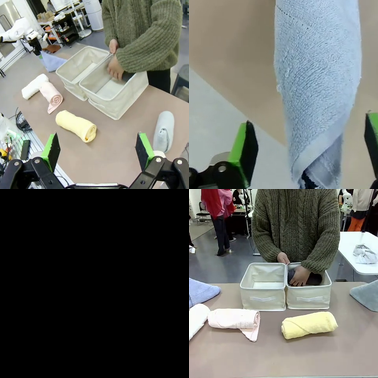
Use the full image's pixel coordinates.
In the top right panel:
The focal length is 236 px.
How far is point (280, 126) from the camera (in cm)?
33.0
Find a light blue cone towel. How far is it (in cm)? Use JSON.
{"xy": [319, 31], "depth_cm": 14.0}
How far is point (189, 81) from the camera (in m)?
1.30
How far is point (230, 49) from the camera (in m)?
0.29
